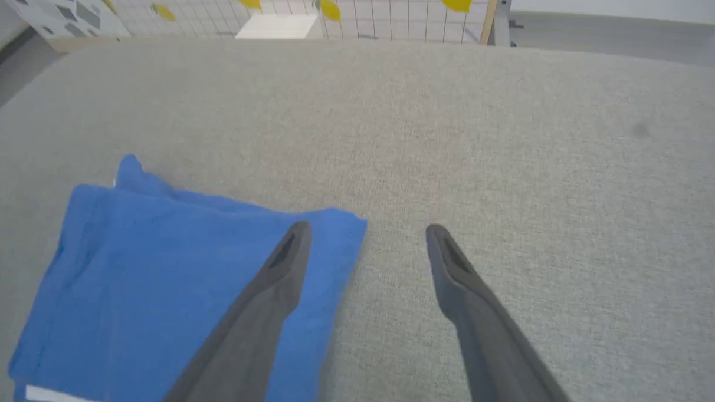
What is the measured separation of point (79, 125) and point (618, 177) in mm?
557

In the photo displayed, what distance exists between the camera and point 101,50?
459 millimetres

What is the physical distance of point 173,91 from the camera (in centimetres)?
34.9

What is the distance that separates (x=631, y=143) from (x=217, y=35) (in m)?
1.166

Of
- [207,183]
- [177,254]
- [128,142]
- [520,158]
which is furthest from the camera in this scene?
[128,142]

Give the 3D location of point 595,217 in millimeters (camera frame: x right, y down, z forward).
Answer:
(171, 12, 205)

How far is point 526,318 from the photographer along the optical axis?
0.178 meters

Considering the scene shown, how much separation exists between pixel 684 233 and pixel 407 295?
0.199 meters

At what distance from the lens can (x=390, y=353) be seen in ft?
0.593

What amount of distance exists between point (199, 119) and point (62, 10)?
1.394 metres

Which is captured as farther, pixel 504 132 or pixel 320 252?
pixel 504 132

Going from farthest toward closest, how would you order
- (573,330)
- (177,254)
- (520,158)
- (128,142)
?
1. (128,142)
2. (520,158)
3. (177,254)
4. (573,330)

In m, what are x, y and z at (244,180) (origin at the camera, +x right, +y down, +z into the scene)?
(-0.099, -0.018, 0.258)

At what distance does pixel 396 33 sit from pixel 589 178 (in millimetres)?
764

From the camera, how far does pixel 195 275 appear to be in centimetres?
19.8

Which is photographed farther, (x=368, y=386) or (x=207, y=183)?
(x=207, y=183)

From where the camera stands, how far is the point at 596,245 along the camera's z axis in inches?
7.67

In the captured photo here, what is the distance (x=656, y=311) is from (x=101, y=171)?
1.554ft

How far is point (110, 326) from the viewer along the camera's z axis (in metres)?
0.189

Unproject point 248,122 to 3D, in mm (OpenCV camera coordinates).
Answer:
(-111, -80, 297)

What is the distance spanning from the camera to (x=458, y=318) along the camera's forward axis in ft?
0.265

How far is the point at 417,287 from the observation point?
0.196m

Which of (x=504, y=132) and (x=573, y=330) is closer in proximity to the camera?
(x=573, y=330)
